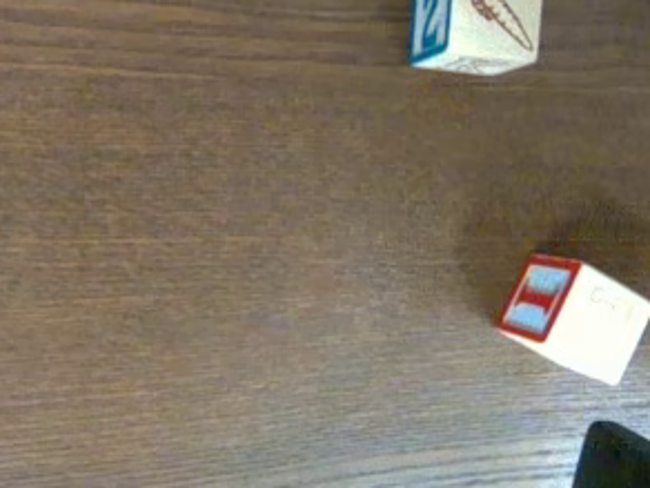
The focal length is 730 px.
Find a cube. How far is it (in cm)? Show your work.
Position in the image: (575, 317)
Edge pixels: (555, 359), (597, 271)
Apparent size = √((597 − 555)² + (359 − 271)²) = 98 px
Actual size ≈ 3.1 cm
Distance = focal length × actual size / apparent size = 730 × 3.1 / 98 = 23.1 cm
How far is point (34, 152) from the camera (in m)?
0.229
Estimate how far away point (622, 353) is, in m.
0.233
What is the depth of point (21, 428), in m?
0.229
